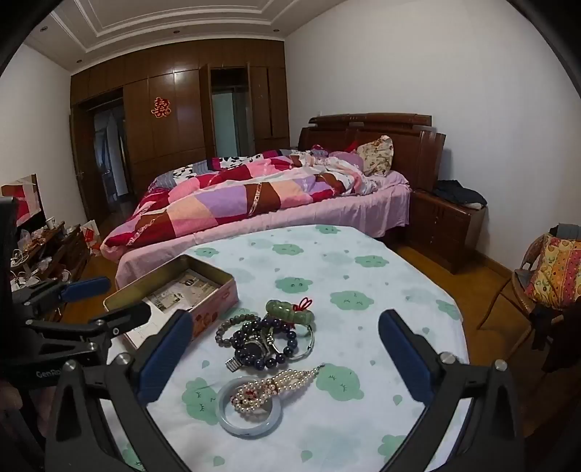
sensor-to-surface at column 299, row 165 distance: 1.65m
depth to the surface at column 113, row 152: 3.29m
the surface at column 415, row 239 camera depth: 1.50m
the surface at column 330, row 164 distance from lens: 1.56m
the surface at column 253, row 97 to the surface at column 256, row 253 dist: 3.42m
